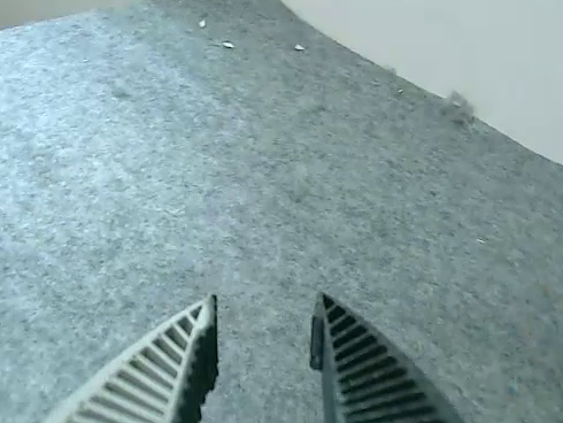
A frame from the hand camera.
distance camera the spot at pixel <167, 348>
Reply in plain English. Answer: It's roughly 4.2 in from the lens.
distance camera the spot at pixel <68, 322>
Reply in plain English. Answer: It's roughly 8.6 in from the lens.
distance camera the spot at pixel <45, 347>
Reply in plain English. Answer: It's roughly 8.2 in from the lens.
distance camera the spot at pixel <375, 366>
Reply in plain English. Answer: It's roughly 4.0 in from the lens.
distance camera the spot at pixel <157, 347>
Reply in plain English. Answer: It's roughly 4.2 in from the lens.
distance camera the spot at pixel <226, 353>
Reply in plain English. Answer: It's roughly 8.9 in from the lens.
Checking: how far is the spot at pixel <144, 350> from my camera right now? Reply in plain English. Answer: It's about 4.1 in away.
